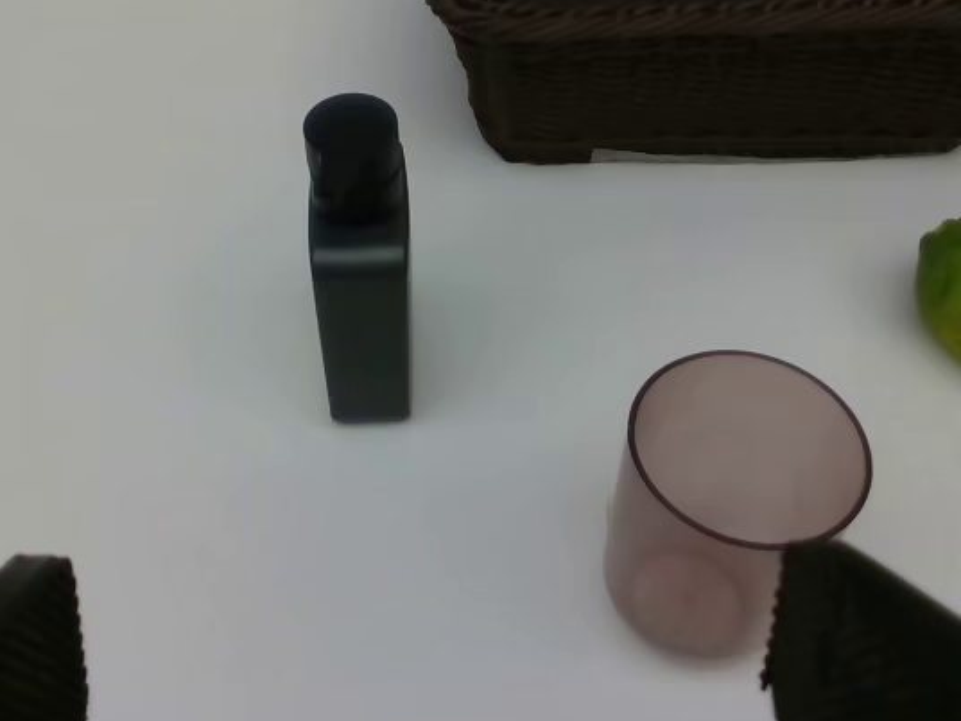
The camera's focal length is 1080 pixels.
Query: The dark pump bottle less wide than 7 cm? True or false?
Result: True.
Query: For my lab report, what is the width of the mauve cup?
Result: 6.3 cm.
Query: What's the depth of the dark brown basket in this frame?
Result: 44.1 cm.
